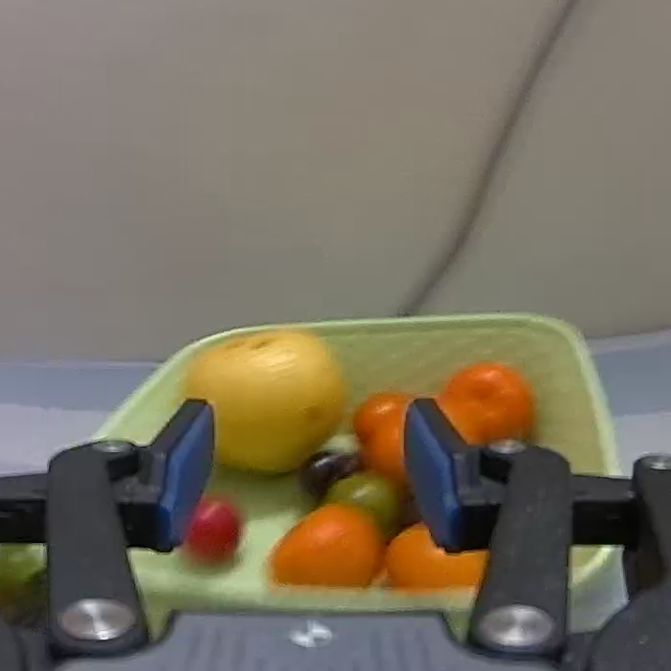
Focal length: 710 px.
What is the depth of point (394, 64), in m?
0.35
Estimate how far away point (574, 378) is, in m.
0.25
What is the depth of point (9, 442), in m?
0.35
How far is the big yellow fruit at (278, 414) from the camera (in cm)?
28.1
